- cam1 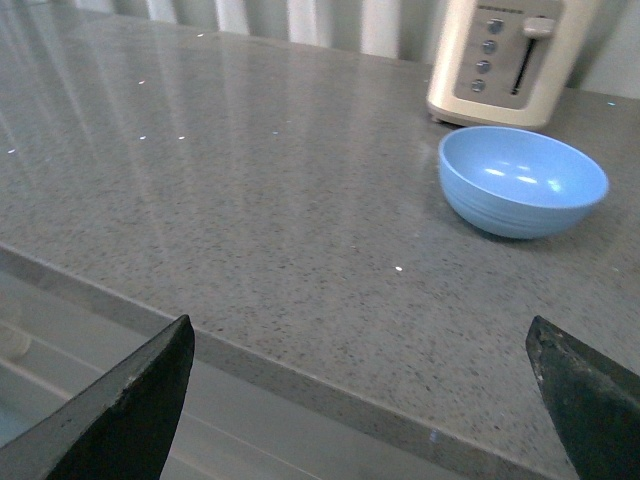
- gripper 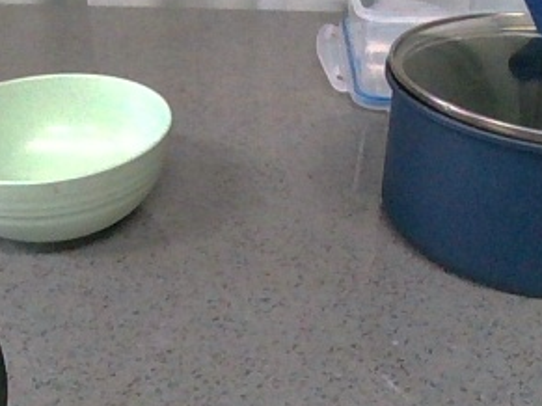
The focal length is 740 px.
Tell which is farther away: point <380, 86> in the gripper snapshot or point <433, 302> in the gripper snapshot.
Point <380, 86> in the gripper snapshot.
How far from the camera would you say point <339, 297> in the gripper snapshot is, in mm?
Roughly 360 mm.
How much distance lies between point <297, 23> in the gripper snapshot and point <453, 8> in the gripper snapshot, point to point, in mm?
Roughly 158 mm.
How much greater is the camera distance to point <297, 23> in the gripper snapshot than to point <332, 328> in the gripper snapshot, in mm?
Roughly 375 mm.
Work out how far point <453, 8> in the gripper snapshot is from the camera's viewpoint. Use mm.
Roughly 737 mm.
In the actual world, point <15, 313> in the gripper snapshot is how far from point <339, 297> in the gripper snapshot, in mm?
Roughly 153 mm.
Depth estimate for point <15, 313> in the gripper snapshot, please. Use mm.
Roughly 341 mm.
